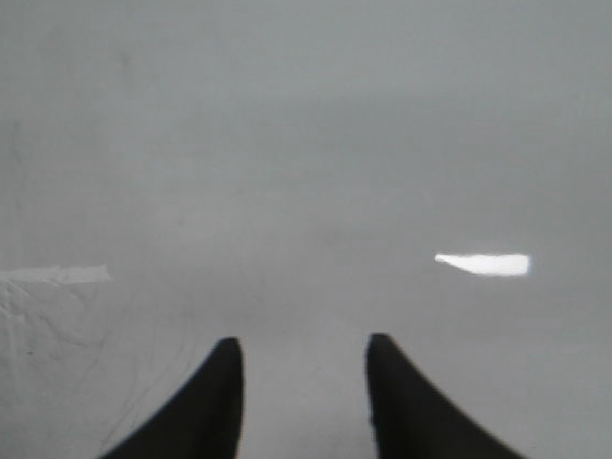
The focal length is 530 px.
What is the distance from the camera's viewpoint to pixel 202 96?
257mm

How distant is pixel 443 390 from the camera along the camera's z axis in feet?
0.802

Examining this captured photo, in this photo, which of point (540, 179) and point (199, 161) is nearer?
point (540, 179)

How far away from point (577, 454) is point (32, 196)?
0.935 feet

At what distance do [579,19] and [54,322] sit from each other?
0.284 meters

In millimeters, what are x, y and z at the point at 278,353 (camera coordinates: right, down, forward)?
(-13, 59, 255)

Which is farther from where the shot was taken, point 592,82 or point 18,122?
point 18,122

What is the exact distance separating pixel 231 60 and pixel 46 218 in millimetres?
124

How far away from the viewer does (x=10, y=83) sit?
27.3cm

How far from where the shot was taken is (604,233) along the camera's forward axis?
232mm

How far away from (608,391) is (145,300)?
215 millimetres

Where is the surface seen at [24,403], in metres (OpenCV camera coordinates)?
(-0.145, 0.090, 0.278)

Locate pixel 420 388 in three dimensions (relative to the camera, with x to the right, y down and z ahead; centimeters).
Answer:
(2.0, 2.7, 9.1)

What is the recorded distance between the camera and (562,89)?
23.2 cm

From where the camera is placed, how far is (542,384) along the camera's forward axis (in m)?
0.237

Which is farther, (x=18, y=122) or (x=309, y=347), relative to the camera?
(x=18, y=122)

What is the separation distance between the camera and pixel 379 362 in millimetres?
103

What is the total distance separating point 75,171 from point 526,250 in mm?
218

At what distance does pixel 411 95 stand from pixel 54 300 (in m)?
0.203

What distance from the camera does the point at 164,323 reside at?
264 millimetres

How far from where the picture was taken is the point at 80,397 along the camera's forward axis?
273 mm
